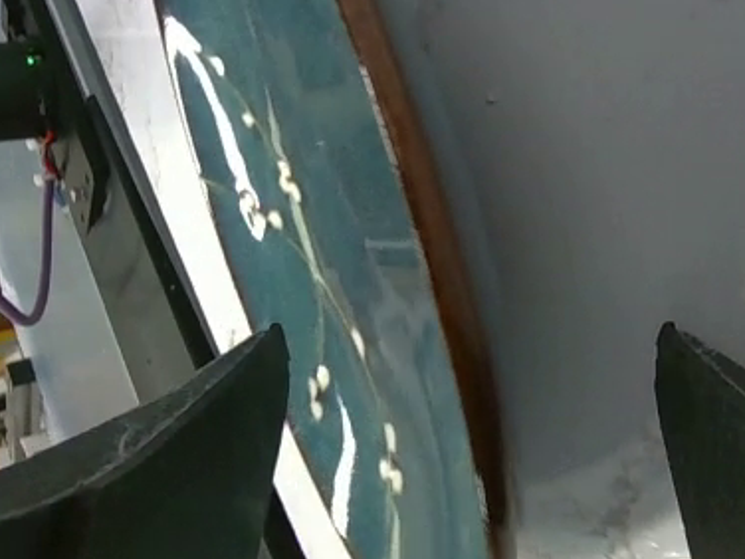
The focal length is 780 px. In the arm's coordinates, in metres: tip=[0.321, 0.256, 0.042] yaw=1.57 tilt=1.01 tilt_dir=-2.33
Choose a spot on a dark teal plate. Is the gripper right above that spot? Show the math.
Dark teal plate: at (302, 121)
Spot straight below the gripper: (585, 314)
Error right in the picture: about -0.093 m
Error up in the picture: about 0.037 m
Picture right, in the arm's axes = (cos(yaw), sin(yaw)) = (cos(1.57), sin(1.57)) = (0.001, 1.000)
Picture up, in the arm's axes = (-sin(yaw), cos(yaw)) = (-1.000, 0.001)
Move = error right * picture right + error up * picture up = -0.093 * (0.001, 1.000) + 0.037 * (-1.000, 0.001) = (-0.037, -0.093) m
Goal = tip + move = (0.321, 0.256) + (-0.037, -0.093) = (0.284, 0.163) m
Length of the move = sqrt((-0.037)^2 + (-0.093)^2) = 0.100 m
Lined up (within 0.02 m)? 0.100 >= 0.02, so no
